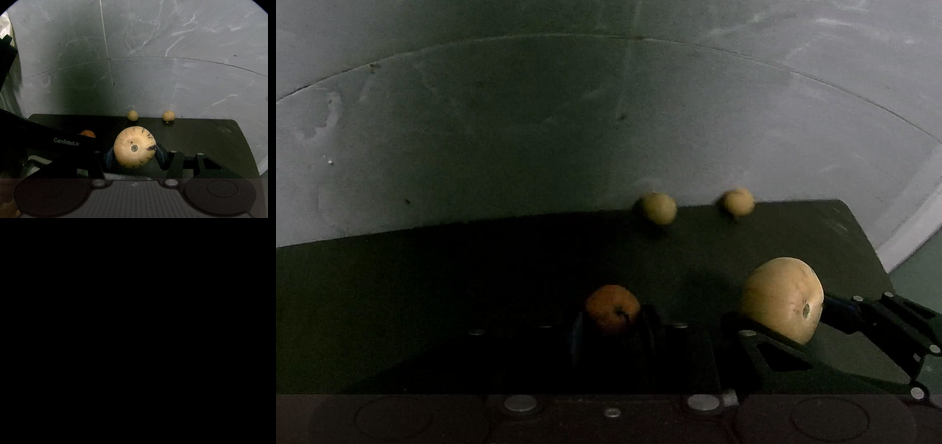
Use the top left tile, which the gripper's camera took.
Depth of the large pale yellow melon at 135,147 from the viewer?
12cm.
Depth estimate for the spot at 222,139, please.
23cm.
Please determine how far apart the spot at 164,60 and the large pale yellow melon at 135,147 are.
17cm.
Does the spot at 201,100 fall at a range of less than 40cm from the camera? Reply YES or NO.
YES.
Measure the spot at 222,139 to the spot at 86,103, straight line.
34cm.
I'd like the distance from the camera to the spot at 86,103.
31cm.
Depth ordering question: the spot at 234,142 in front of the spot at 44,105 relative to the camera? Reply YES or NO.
YES.
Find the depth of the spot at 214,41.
17cm.
